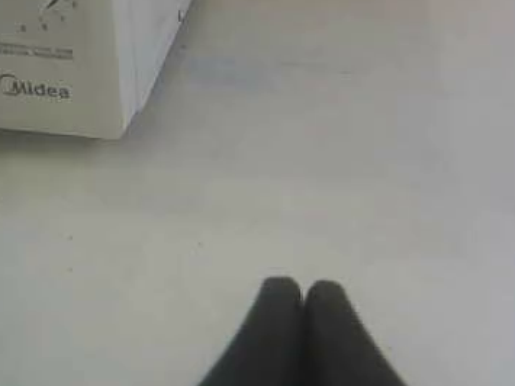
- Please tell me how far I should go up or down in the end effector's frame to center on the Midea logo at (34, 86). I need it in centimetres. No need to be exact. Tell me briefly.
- It's 3 cm down.
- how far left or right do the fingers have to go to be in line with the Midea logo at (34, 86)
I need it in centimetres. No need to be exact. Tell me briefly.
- About 13 cm left, I think.
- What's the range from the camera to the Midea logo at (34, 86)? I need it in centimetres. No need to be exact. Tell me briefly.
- It's roughly 36 cm from the lens.
